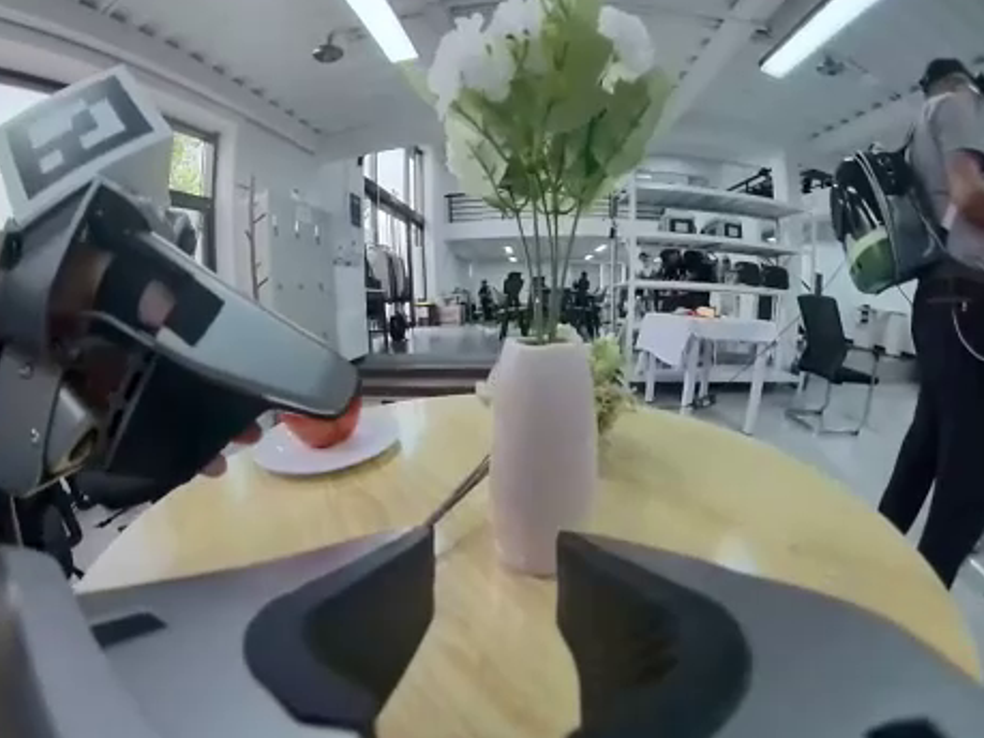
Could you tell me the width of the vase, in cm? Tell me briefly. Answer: It's about 5.0cm across.
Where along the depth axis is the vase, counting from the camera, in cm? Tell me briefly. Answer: The camera is 14.3cm from the vase.
